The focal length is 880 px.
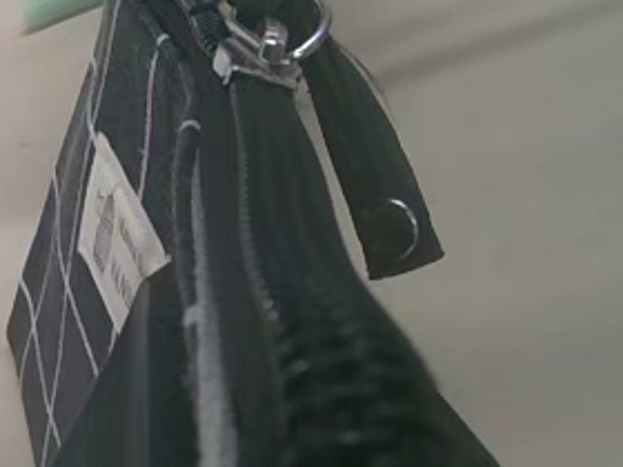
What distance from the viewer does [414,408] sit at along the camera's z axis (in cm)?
7.0

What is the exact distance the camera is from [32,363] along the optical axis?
237mm

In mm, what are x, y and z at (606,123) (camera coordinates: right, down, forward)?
(71, -27, 229)

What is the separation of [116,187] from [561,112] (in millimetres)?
142

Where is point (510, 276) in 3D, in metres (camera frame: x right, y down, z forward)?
(0.044, 0.009, 0.207)

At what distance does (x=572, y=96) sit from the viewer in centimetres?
24.2

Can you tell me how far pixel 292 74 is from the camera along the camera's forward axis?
0.348ft

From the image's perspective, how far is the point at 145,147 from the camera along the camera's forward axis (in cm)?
12.3

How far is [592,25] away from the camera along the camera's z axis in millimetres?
259

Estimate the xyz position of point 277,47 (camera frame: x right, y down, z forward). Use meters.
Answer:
(-0.004, -0.023, 0.107)

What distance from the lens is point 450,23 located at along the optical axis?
291mm

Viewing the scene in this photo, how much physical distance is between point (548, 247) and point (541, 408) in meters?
0.04

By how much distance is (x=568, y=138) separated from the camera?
0.23 metres

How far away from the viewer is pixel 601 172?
0.717 ft
